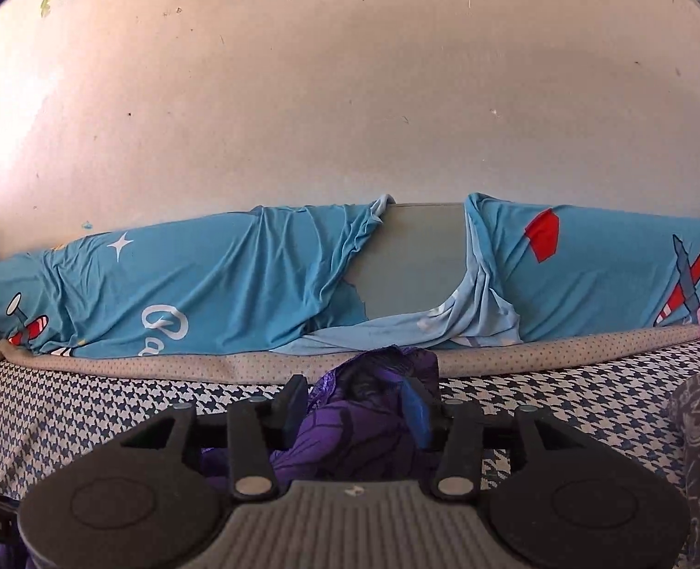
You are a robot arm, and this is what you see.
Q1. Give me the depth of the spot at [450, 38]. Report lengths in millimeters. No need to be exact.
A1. 347

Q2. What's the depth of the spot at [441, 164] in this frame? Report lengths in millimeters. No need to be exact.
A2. 411

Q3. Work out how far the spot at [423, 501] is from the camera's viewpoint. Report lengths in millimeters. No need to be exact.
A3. 50

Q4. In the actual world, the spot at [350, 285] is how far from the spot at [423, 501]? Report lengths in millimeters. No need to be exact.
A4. 324

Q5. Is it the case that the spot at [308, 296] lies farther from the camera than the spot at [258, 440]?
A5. yes

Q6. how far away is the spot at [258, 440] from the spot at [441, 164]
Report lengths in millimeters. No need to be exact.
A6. 412

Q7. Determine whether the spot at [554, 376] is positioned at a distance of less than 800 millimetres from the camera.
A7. yes

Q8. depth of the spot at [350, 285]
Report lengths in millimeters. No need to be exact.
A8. 372

